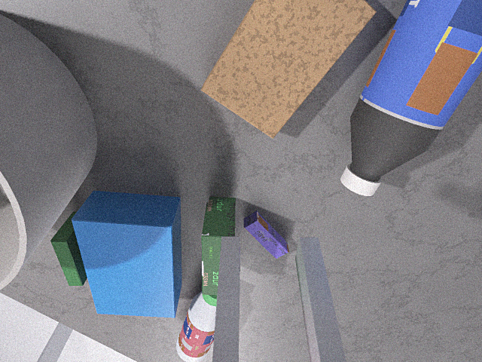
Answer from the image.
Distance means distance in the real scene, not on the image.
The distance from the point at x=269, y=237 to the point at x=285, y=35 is 190 mm.
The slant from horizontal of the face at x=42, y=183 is 87 degrees.
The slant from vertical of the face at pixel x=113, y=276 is 90 degrees.
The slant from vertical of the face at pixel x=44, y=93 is 4 degrees.
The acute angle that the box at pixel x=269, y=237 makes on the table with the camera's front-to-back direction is 38 degrees.
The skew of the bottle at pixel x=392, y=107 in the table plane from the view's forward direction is 16 degrees.
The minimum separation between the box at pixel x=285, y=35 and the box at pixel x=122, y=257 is 109 mm.
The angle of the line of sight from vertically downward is 32 degrees.
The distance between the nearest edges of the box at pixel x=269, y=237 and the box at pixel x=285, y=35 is 90 mm.
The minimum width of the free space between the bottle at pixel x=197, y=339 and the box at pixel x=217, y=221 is 31 mm.
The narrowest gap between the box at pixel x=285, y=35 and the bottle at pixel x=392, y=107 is 16 mm.
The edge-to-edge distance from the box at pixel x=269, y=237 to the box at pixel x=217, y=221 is 10 mm.
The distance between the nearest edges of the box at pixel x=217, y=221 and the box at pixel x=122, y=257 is 27 mm.
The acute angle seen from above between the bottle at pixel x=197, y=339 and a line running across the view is 72 degrees.
